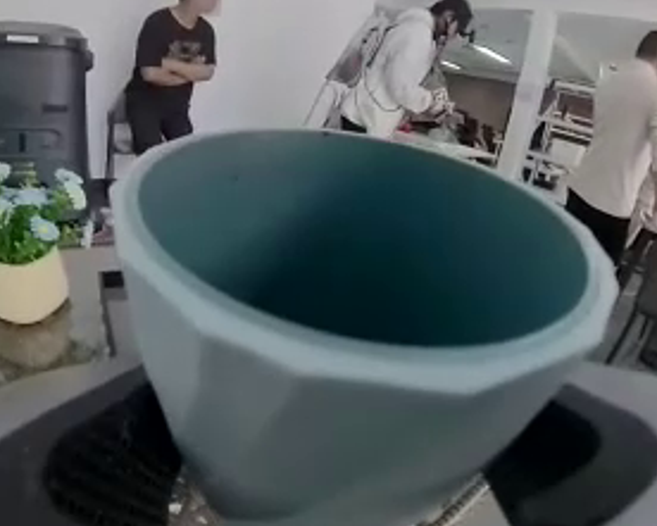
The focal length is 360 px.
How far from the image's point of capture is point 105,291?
44.7cm

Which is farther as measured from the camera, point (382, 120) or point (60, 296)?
point (382, 120)

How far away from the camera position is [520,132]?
362.8cm

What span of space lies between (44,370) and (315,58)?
3.04 meters

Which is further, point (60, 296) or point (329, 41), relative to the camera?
point (329, 41)

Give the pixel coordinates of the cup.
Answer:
[351, 322]

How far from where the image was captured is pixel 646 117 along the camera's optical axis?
1.16m

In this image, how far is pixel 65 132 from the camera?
133.1 cm

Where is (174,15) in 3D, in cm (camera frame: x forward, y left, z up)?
(152.3, 83.6, 129.3)

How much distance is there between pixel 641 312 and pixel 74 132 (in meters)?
2.57

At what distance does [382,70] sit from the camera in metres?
1.61

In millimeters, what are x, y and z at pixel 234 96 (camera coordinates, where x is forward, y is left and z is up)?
(2452, 719, 1242)

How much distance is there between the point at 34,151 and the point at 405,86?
5.873ft

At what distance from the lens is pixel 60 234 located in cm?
36.9

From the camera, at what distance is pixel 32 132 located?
122.4 centimetres

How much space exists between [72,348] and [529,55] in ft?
14.96

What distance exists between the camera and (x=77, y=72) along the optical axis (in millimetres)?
1255

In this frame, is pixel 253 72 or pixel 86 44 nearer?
pixel 86 44
